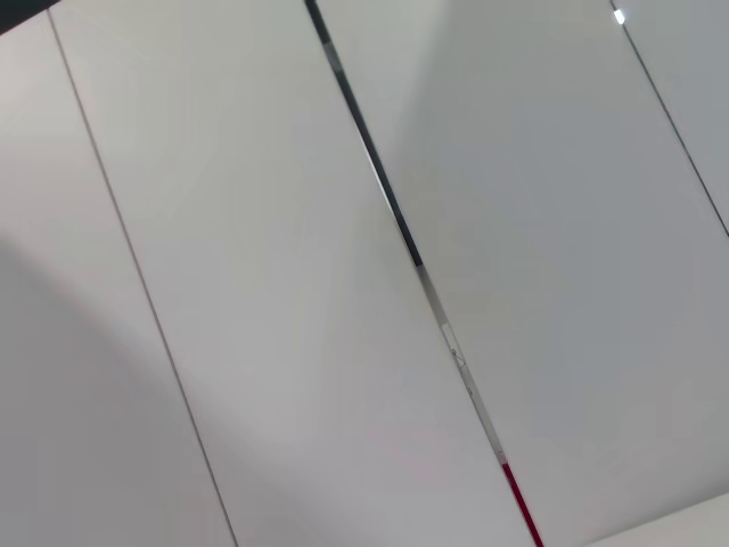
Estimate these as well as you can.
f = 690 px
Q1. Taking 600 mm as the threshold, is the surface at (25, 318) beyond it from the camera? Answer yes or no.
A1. Yes.

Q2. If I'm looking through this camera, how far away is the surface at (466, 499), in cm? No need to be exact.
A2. It's roughly 81 cm from the lens.

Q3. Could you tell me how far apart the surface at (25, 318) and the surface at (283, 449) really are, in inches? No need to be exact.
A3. Close to 15 in.

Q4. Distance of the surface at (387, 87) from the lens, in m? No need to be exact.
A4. 0.84 m.

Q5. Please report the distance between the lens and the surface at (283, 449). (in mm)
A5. About 851 mm.

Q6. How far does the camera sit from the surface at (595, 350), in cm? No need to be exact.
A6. It's 79 cm away.

